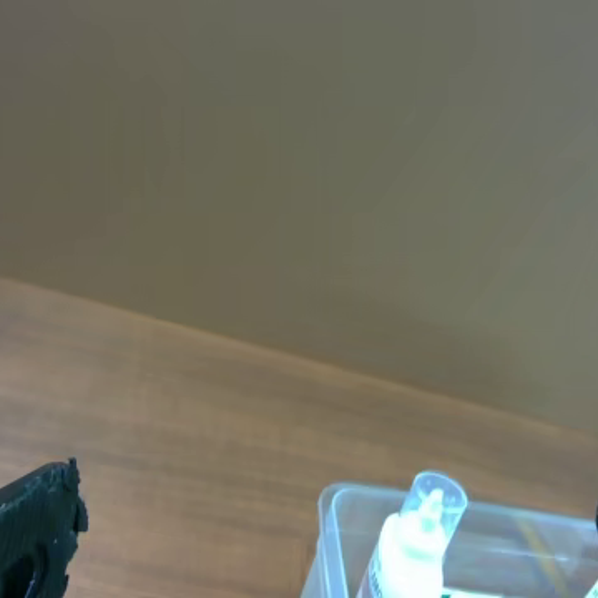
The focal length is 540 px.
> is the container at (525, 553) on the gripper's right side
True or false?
True
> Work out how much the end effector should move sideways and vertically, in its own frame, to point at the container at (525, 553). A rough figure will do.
13 cm to the right, 26 cm down
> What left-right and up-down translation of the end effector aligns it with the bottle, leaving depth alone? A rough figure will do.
3 cm to the right, 17 cm down
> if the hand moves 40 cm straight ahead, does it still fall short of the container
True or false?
False
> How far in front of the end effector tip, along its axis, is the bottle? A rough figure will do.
11 cm
